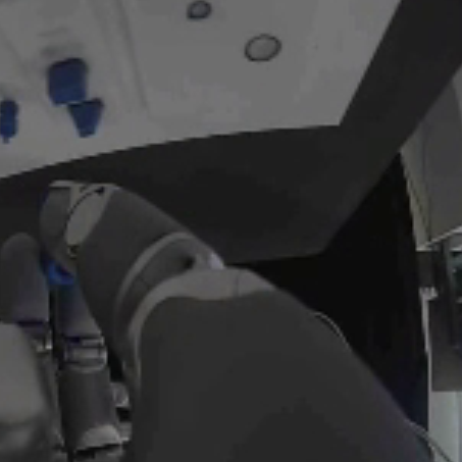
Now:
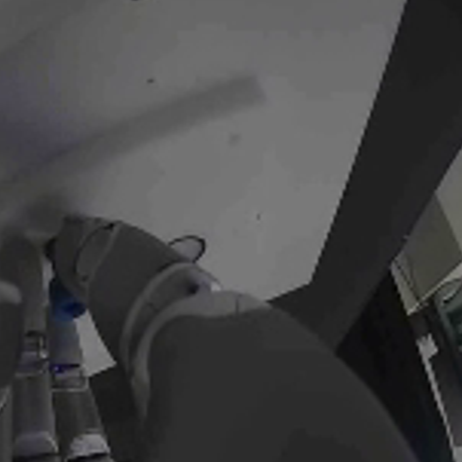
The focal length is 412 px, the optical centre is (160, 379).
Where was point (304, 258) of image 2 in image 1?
[340, 95]
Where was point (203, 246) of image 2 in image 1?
[278, 49]
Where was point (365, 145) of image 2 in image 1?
[395, 25]
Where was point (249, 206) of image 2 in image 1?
[312, 33]
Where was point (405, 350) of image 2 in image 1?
[406, 276]
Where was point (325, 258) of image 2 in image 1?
[355, 107]
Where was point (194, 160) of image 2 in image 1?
out of view
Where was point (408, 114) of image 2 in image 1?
[427, 15]
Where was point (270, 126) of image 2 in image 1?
out of view
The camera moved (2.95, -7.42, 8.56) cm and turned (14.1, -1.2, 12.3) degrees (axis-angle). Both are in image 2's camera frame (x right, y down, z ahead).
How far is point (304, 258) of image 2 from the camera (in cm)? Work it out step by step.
Same point in image 1: (340, 95)
Lens distortion: too large to triangulate
Depth ≈ 22.5 cm
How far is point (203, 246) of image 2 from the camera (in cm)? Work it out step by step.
Same point in image 1: (278, 49)
Lens distortion: too large to triangulate
Depth ≈ 16.6 cm
